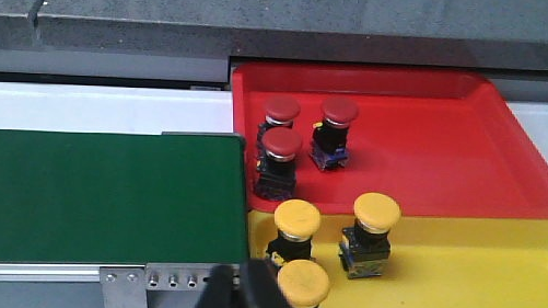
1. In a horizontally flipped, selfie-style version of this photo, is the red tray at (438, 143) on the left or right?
Left.
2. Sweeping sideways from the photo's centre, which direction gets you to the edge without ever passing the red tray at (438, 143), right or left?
Left.
